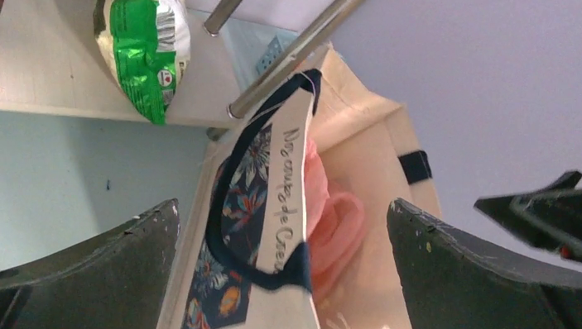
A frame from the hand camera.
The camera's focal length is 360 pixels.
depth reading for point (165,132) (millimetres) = 503
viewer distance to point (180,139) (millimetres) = 515
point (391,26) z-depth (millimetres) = 833
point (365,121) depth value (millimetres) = 463
